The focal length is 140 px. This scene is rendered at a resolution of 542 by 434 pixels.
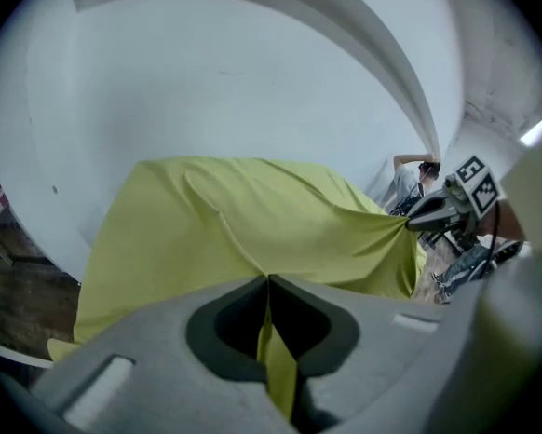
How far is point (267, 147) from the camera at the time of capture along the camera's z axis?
1.931ft

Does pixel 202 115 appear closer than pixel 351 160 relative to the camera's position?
Yes

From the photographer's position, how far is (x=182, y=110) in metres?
0.36

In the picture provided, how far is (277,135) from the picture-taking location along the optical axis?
0.57m

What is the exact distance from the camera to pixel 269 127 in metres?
0.53

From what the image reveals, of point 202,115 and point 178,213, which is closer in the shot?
point 178,213

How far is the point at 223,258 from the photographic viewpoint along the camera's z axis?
199mm

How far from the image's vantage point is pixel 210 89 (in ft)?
1.16

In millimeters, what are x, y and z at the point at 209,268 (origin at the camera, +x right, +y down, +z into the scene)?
(-86, 73, 182)

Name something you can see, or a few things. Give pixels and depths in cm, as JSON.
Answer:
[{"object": "white wall", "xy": [249, 85], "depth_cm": 38.7}]

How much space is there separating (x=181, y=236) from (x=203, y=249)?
46 mm

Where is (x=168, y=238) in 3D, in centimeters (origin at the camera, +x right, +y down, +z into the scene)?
(-16.2, 3.6, 19.2)

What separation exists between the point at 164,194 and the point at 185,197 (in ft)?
0.17

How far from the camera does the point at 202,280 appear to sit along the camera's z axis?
0.550 feet

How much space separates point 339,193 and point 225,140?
474mm

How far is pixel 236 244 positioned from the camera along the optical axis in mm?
223

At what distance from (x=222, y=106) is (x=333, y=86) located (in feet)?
1.74

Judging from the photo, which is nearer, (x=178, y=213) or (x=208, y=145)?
(x=178, y=213)
